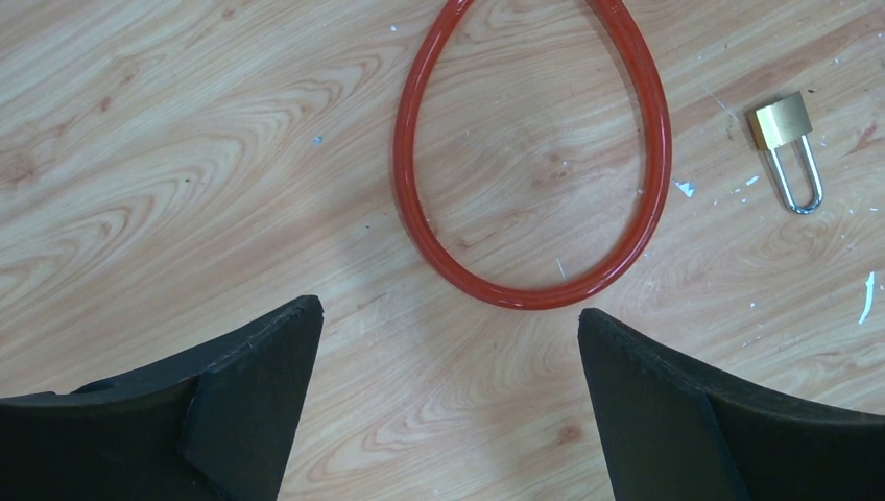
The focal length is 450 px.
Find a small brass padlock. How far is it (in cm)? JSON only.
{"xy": [779, 120], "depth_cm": 26.7}
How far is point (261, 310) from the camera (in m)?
0.288
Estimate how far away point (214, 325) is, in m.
0.289
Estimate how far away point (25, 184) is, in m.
0.284
